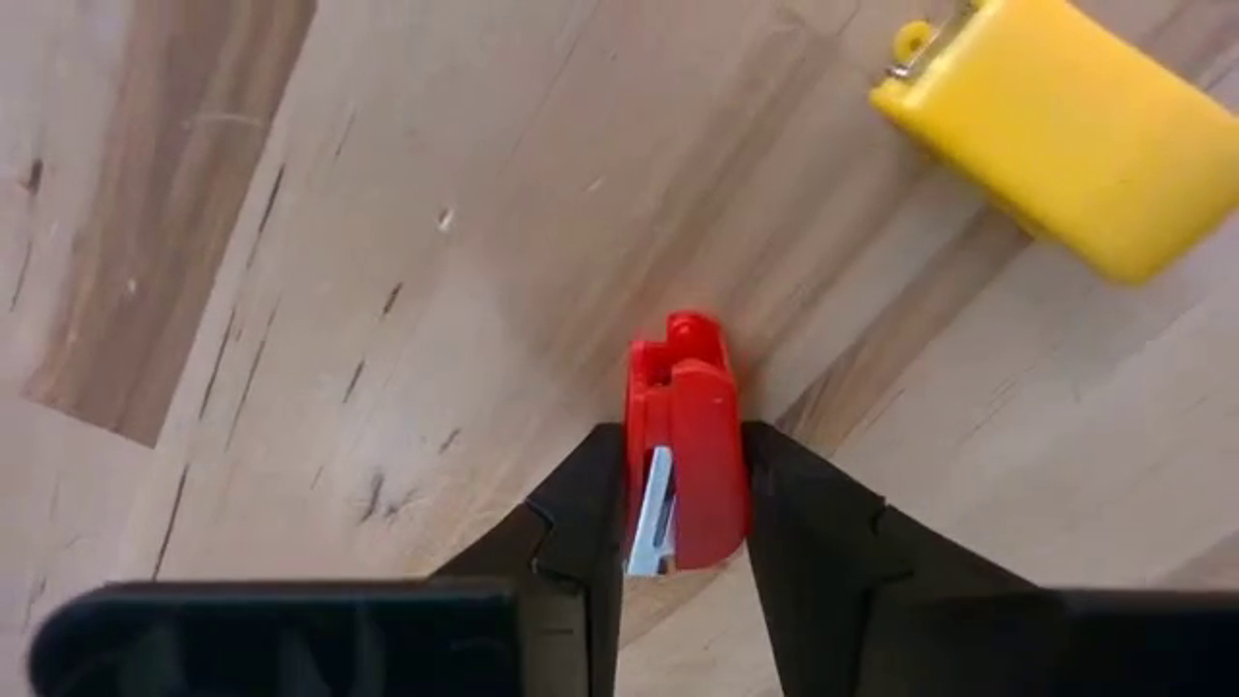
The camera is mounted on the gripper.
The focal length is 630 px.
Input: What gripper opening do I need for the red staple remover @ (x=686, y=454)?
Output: 1.6 cm.
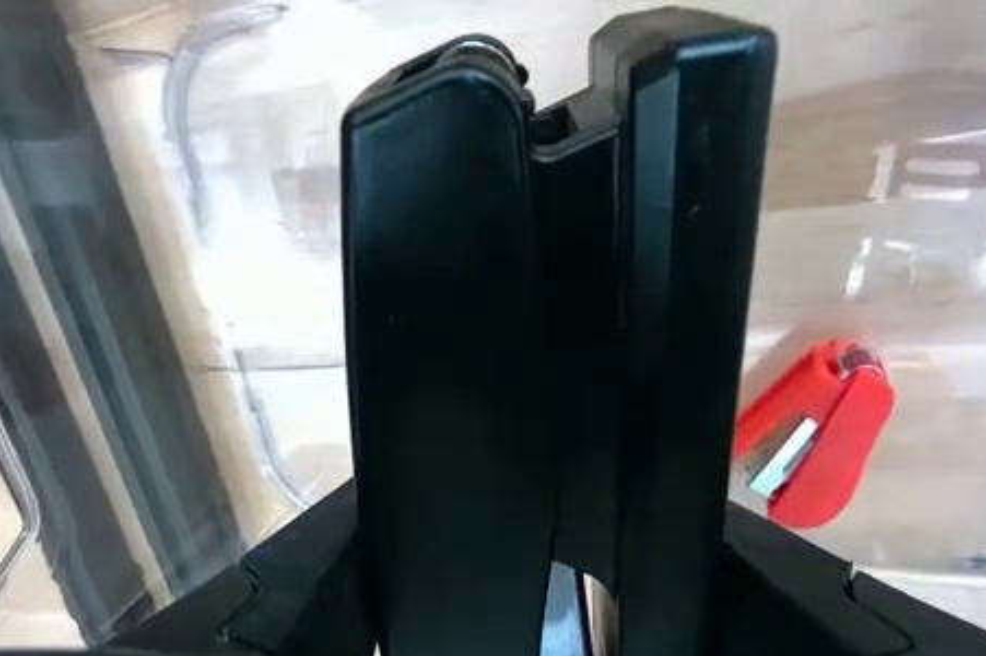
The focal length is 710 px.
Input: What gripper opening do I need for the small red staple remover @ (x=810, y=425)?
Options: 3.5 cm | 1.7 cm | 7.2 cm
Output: 3.5 cm
